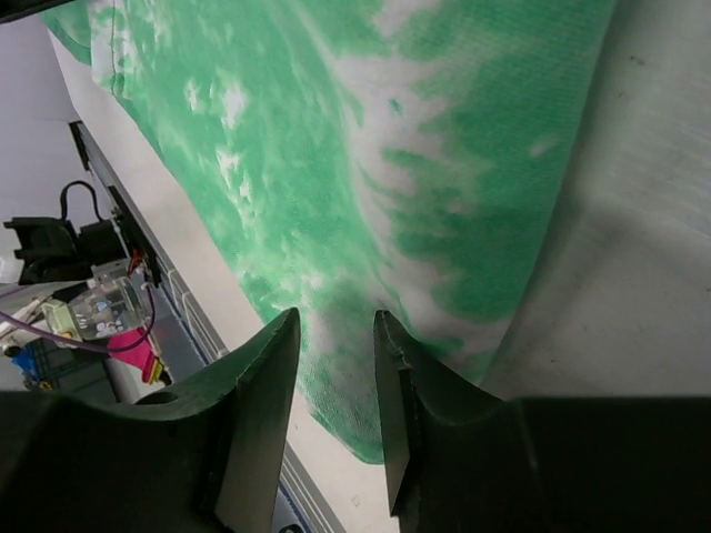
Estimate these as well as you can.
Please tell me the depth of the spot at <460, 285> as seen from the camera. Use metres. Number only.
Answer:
0.091
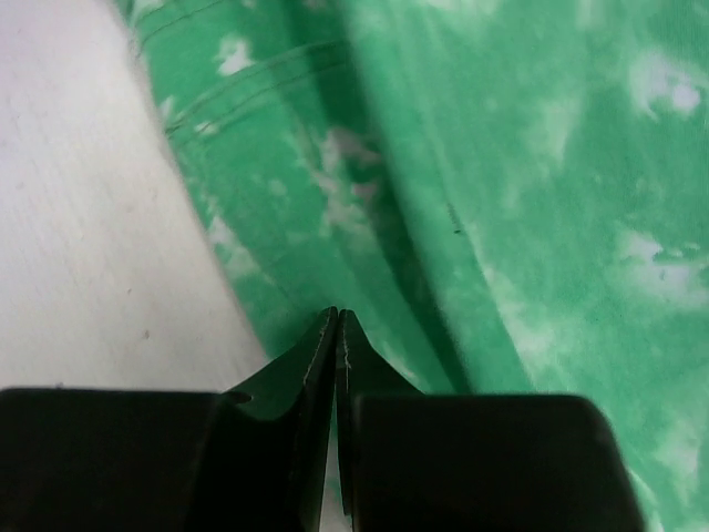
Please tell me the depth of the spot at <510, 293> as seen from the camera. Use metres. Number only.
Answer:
0.134
